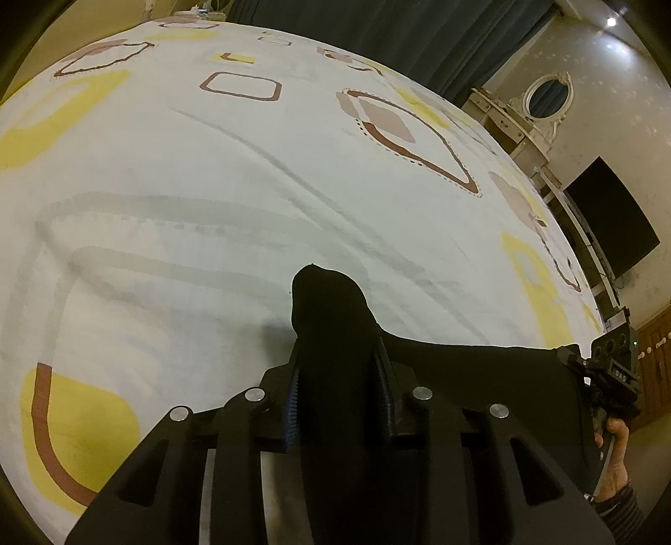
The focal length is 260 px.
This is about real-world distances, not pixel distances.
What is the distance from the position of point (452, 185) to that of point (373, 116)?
0.537 feet

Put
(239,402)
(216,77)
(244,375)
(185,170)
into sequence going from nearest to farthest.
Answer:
(239,402), (244,375), (185,170), (216,77)

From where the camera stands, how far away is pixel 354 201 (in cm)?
20.3

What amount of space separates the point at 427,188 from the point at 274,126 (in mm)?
185

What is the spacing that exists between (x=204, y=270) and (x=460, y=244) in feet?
0.775

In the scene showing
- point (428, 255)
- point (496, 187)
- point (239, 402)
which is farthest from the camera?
point (496, 187)

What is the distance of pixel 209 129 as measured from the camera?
182 mm

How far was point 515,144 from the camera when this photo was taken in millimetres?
1503

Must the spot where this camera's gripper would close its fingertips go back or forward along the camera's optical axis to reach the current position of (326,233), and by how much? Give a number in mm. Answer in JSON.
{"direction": "forward", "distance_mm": 43}

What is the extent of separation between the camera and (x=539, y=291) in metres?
0.301

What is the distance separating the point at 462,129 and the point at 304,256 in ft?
2.692

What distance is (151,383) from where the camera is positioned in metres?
0.086

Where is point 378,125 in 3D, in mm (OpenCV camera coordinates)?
(58, -223, 325)

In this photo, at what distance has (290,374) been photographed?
0.085 metres

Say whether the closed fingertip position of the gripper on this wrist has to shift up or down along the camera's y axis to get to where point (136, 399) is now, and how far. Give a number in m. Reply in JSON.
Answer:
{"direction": "down", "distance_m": 0.020}

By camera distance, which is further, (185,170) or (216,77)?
(216,77)

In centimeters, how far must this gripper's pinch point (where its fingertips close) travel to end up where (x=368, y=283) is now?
5.1

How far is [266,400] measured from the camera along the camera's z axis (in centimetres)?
7.0

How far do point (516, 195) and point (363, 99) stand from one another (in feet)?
1.491

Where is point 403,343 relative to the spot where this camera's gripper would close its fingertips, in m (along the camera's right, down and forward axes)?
(0.039, 0.004, 0.015)

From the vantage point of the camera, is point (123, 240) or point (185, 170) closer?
point (123, 240)

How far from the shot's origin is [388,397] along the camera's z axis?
0.241ft

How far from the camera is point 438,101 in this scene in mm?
843

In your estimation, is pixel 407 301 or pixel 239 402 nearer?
pixel 239 402

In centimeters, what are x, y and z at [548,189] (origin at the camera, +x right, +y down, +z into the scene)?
(157.4, -65.9, 134.9)

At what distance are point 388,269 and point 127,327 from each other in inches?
6.58

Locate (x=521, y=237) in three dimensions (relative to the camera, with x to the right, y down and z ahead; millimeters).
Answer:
(327, -71, 368)
